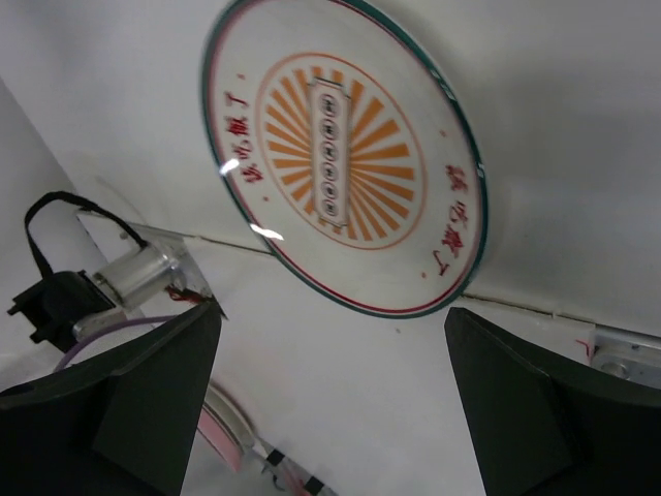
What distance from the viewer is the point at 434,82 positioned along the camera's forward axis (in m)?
0.175

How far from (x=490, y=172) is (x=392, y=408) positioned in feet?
0.899

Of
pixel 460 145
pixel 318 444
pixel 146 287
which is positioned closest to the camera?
pixel 460 145

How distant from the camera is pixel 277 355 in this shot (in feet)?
1.677

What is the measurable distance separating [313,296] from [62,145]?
483 mm

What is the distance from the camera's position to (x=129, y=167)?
469 millimetres

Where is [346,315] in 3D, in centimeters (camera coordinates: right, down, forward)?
(0.7, 5.2, 34.1)

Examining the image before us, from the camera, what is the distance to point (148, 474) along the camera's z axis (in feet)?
0.301

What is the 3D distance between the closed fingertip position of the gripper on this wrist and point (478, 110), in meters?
0.105

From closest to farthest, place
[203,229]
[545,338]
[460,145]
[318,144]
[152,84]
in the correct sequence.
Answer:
[460,145], [545,338], [318,144], [152,84], [203,229]

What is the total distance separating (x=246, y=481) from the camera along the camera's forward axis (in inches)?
40.35

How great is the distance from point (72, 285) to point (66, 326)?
4.5 cm

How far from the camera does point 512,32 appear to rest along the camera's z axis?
0.146 metres

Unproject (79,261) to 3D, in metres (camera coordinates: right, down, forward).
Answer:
(-0.510, 0.017, 0.792)

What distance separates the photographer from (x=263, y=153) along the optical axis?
28.0 cm

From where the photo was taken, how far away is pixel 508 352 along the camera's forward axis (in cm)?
9.5

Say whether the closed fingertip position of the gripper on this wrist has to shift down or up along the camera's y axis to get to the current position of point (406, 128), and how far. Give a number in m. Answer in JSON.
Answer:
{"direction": "up", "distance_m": 0.082}

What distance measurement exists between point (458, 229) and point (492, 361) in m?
0.116

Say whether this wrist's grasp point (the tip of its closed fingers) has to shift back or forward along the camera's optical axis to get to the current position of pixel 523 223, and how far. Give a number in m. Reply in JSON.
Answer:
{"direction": "forward", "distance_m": 0.040}

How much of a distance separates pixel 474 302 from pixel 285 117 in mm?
158

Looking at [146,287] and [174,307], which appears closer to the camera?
[146,287]

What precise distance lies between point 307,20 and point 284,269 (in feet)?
0.689

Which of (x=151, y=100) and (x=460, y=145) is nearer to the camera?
(x=460, y=145)

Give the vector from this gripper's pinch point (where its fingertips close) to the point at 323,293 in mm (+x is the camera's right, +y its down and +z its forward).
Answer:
(-9, 11, 176)

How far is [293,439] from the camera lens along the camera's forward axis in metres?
0.719

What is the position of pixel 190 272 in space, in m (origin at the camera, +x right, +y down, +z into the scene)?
(-0.185, 0.024, 0.508)

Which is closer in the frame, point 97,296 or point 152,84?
point 152,84
